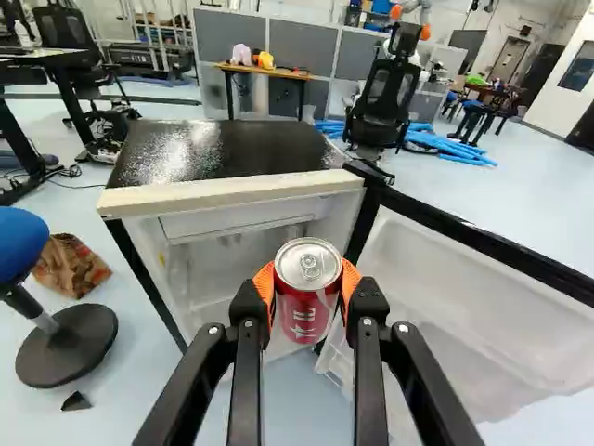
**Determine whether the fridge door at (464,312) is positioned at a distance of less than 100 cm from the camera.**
yes

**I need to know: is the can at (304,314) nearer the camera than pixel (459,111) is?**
yes

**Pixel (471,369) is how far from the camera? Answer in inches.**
Looks like 16.2 in.

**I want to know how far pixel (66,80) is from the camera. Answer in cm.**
About 156.5 cm.

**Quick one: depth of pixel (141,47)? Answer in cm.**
The camera is 402.8 cm from pixel (141,47).

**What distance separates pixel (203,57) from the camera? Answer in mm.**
Roughly 2623 mm from the viewpoint.

